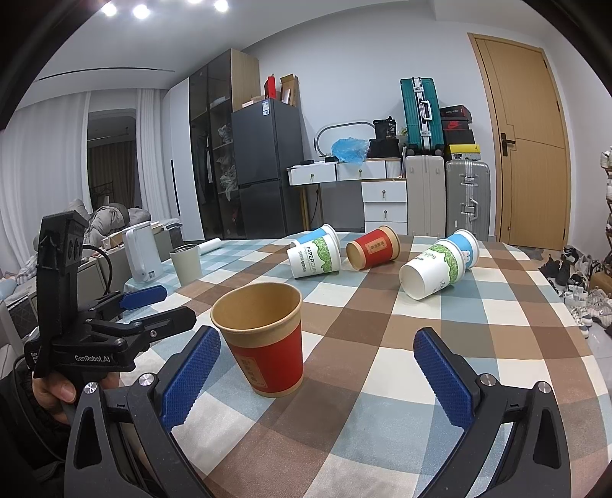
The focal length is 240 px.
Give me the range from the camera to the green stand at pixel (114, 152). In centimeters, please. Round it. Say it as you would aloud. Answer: not in this picture
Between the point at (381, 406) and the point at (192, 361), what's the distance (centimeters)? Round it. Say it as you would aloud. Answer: fifteen centimetres
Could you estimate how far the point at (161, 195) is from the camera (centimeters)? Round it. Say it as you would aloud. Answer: two hundred eighty-one centimetres
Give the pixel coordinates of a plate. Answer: no plate visible
